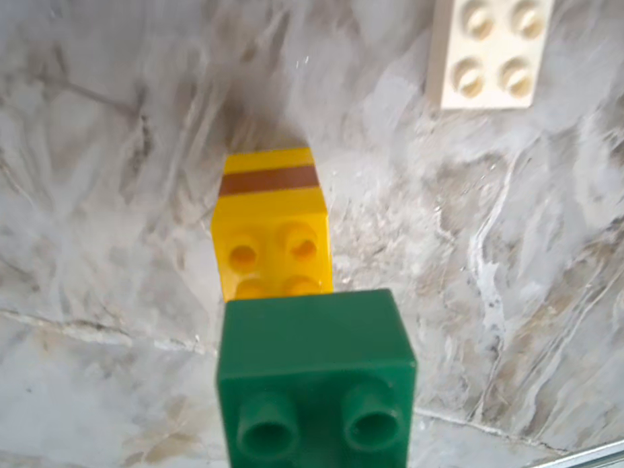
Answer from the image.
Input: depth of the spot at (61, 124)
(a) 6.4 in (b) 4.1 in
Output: a
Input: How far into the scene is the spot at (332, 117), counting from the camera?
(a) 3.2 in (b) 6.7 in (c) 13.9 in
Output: b
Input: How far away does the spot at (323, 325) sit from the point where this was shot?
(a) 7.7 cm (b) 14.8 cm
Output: a
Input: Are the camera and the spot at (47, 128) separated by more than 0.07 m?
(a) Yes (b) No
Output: a
